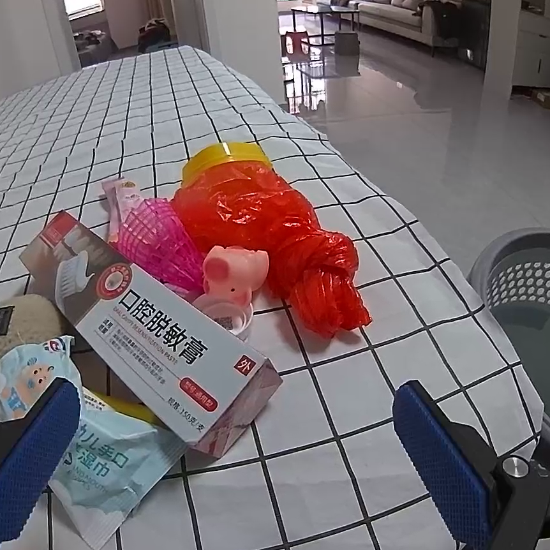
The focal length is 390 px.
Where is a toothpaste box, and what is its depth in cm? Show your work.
Location: (166, 337)
Endpoints: (110, 367), (176, 295)
Apparent size = sqrt((176 - 110)^2 + (367 - 295)^2) = 98 px
Actual size ≈ 5.1 cm
Distance = focal length * actual size / apparent size = 390 * 5.1 / 98 = 20.3 cm
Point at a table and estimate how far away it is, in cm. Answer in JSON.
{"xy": [300, 515], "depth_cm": 15.5}
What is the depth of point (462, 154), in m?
1.842
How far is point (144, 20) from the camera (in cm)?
470.4
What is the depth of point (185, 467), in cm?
17.8
